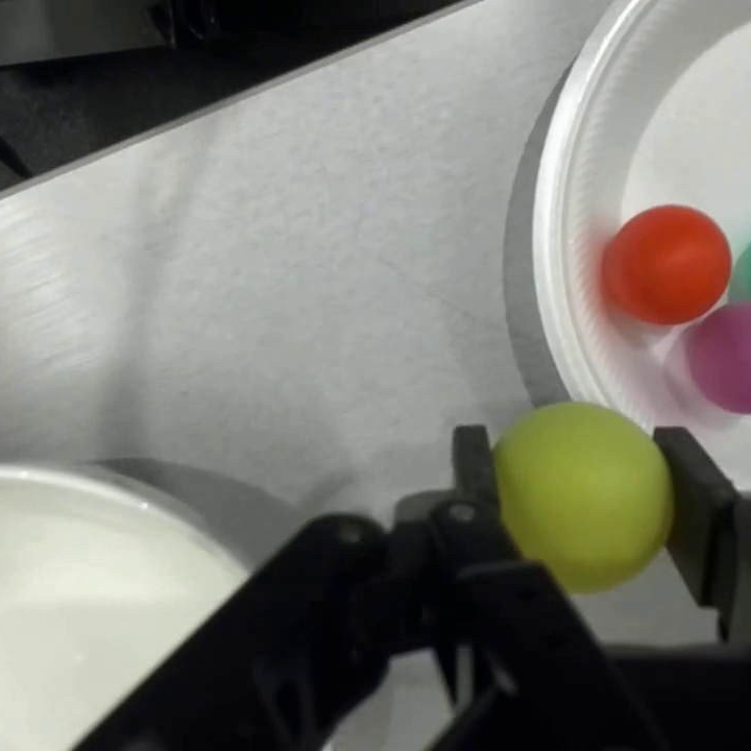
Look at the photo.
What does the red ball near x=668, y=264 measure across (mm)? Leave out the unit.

44

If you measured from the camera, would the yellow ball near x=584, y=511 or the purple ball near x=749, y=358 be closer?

yellow ball

